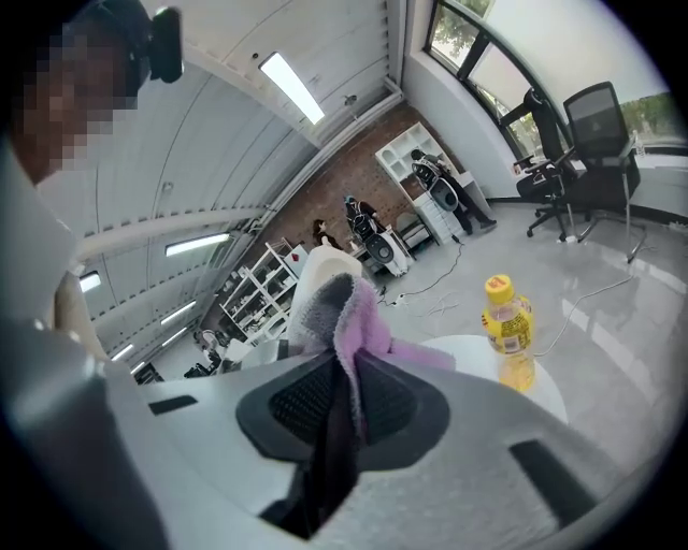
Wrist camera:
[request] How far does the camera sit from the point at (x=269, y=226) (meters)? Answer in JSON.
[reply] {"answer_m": 3.79}
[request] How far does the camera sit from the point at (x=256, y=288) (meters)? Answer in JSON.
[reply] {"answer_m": 4.23}
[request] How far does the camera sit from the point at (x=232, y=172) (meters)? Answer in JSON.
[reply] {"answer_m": 1.96}
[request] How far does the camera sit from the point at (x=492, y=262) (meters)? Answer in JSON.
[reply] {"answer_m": 1.30}
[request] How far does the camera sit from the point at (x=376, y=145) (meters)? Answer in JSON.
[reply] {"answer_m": 2.67}
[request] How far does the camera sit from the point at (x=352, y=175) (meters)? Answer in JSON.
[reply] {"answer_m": 2.99}
